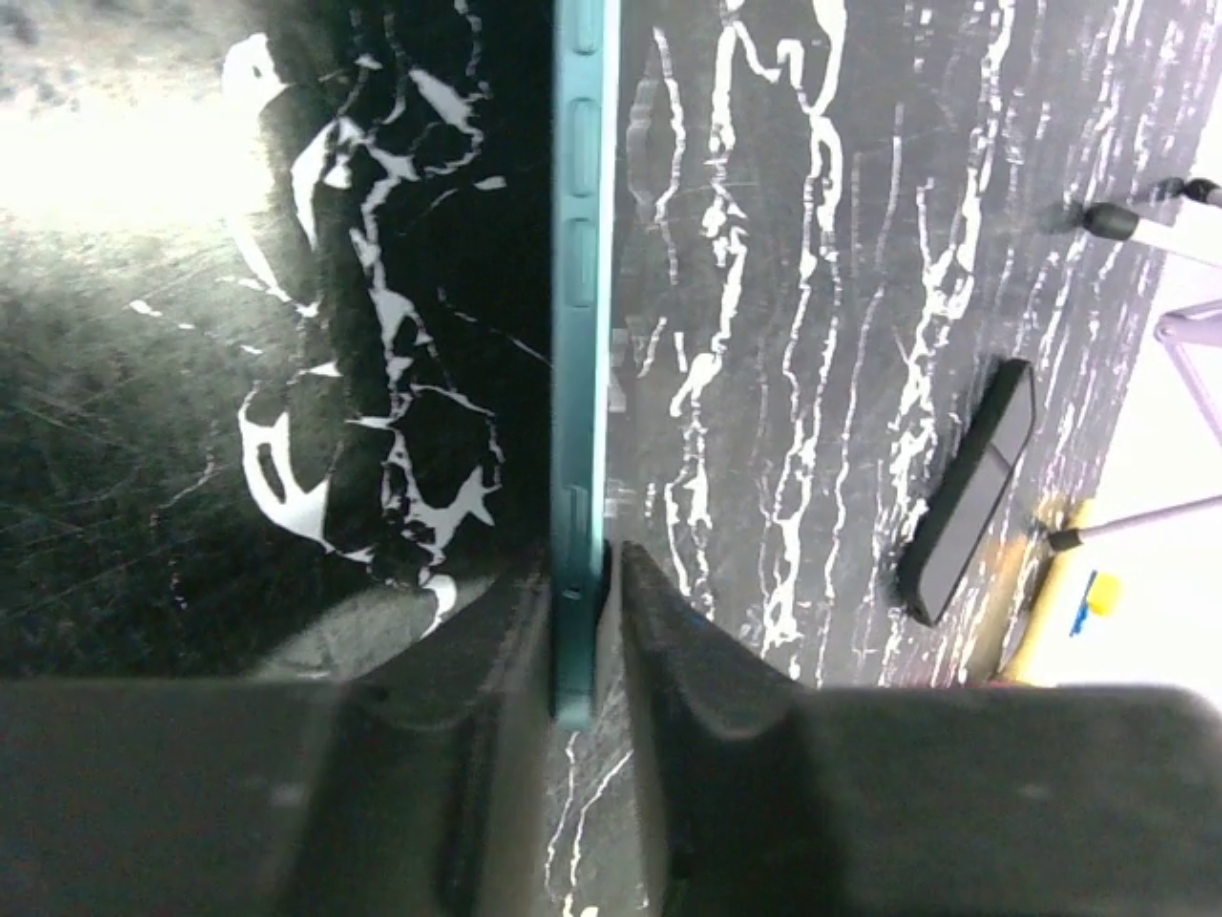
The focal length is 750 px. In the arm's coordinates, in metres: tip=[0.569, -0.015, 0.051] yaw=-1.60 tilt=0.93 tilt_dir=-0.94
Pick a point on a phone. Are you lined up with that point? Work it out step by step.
Phone: pixel (569, 644)
Spot straight below the gripper: (505, 518)
Offset right in the picture ≈ -0.023 m (measured in the arm's xy plane; from this camera angle, the point appears right of the landing spot)
Offset up in the picture ≈ -0.001 m
Picture right, in the arm's axes = (cos(yaw), sin(yaw)) = (cos(-1.60), sin(-1.60)) = (-0.029, -1.000)
Picture up, in the arm's axes = (-sin(yaw), cos(yaw)) = (1.000, -0.029)
Move = offset right × picture right + offset up × picture up = -0.023 × (-0.029, -1.000) + (-0.001) × (1.000, -0.029) = (0.000, 0.023) m
New position = tip + move = (0.569, -0.015) + (0.000, 0.023) = (0.569, 0.008) m
Length of the move = √(0.000² + 0.023²) = 0.023 m
Lined up (within 0.02 m)? 0.023 ≥ 0.02, so no
